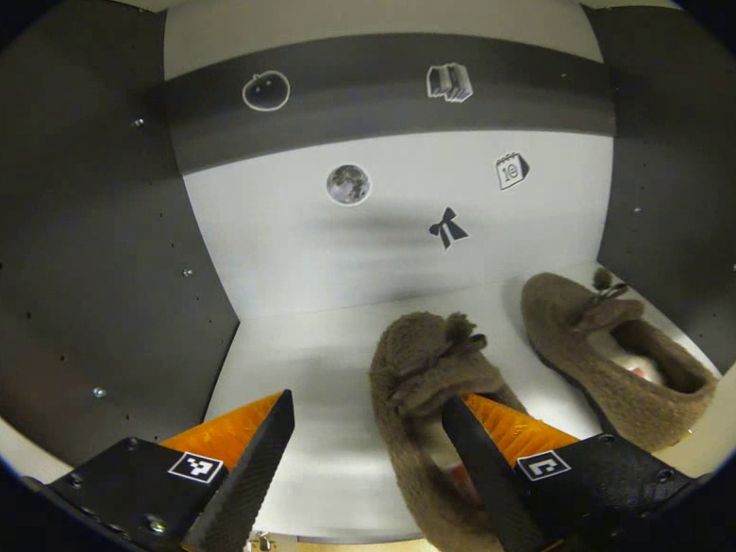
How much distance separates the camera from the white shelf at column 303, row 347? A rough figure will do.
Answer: Somewhere near 29 cm.
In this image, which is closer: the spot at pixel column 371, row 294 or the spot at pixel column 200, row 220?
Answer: the spot at pixel column 200, row 220
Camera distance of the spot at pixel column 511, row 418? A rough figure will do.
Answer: 11 cm or so.
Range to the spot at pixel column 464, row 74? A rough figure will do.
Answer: That's 19 cm.
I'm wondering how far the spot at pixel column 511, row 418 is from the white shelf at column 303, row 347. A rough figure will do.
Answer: Just about 23 cm.
